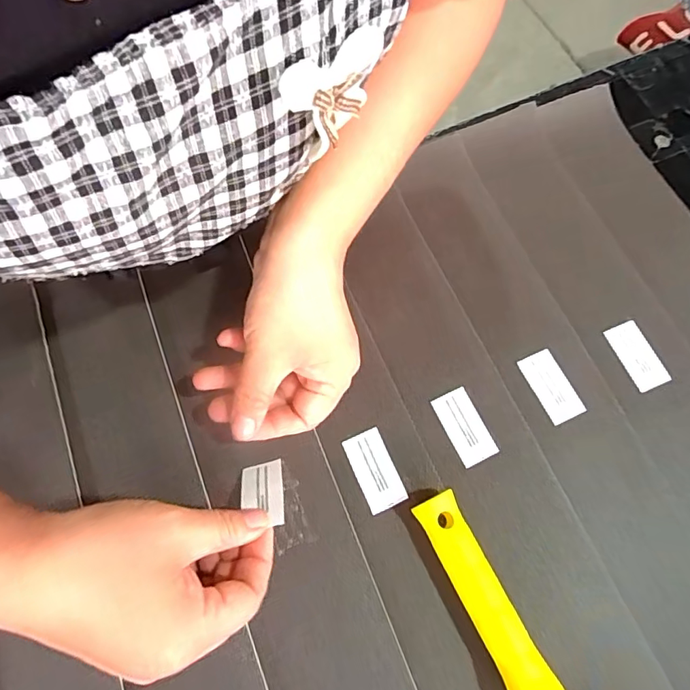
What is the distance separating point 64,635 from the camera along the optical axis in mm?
203

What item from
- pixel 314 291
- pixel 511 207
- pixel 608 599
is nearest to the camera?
pixel 314 291

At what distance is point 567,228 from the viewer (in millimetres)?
402

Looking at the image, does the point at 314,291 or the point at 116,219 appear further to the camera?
the point at 314,291

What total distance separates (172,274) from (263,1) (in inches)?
9.12

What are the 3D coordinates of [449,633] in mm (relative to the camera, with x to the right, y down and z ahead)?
(62, 171, 291)

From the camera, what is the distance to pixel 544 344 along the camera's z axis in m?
0.359

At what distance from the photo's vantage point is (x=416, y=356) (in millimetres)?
352

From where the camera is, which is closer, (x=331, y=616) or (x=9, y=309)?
(x=331, y=616)

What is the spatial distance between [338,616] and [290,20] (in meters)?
0.299

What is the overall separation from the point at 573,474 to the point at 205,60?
12.53 inches

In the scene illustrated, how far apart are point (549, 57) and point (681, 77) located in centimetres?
137.5

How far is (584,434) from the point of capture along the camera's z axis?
0.340m

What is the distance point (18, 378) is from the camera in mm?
335

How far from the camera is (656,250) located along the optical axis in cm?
39.6

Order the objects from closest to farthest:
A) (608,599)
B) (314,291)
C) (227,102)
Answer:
1. (227,102)
2. (314,291)
3. (608,599)

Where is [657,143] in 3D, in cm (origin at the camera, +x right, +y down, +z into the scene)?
(28.1, -18.1, 44.2)

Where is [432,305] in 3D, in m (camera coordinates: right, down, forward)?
(0.066, -0.029, 0.368)

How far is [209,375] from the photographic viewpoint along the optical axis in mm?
307

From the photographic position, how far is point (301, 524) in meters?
0.308

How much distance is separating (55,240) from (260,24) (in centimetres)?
10.7

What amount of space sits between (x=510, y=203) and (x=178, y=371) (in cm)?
29.2

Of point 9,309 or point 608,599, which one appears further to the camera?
point 9,309
